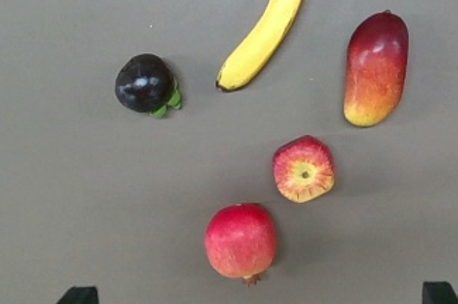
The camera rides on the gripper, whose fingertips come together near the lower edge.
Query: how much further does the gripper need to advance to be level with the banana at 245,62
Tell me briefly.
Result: Still 0.416 m.
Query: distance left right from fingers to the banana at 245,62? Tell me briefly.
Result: Should be 0.046 m left.
